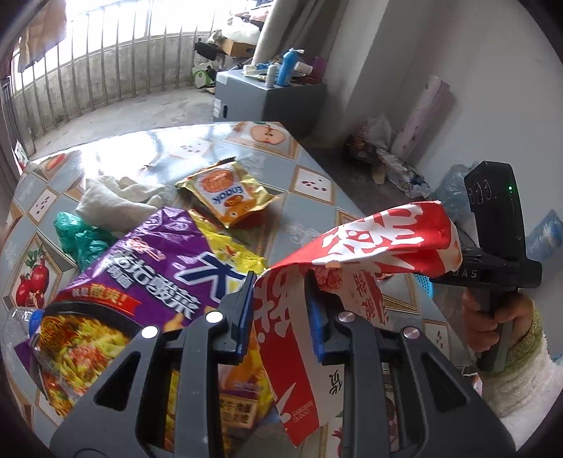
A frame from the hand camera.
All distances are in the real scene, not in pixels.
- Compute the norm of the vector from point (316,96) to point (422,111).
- 74.6 cm.
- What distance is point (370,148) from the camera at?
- 125.8 cm.
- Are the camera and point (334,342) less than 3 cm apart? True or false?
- False.
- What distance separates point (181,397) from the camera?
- 3.9 cm.
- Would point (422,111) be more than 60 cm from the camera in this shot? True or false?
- True.
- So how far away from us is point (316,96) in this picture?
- 111.3 cm.
